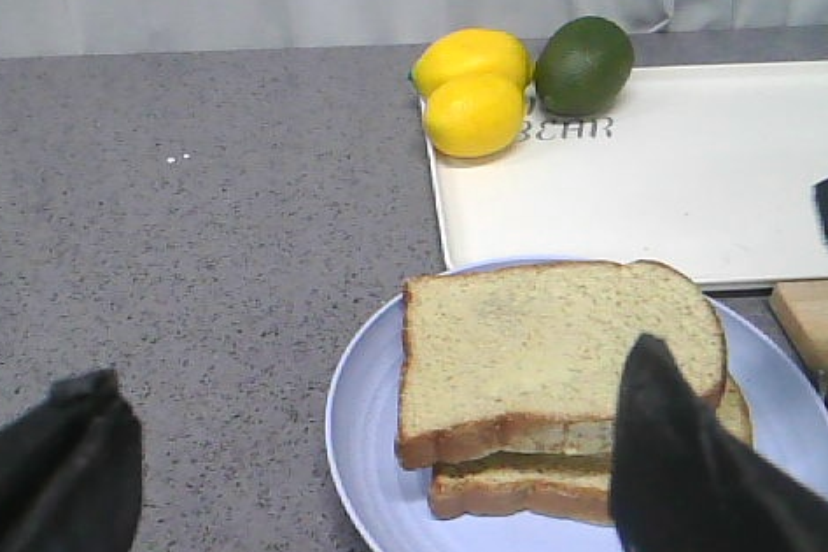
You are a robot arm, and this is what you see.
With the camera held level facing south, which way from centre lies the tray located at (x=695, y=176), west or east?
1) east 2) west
2

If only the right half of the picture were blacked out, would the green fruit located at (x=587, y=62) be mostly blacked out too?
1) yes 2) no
1

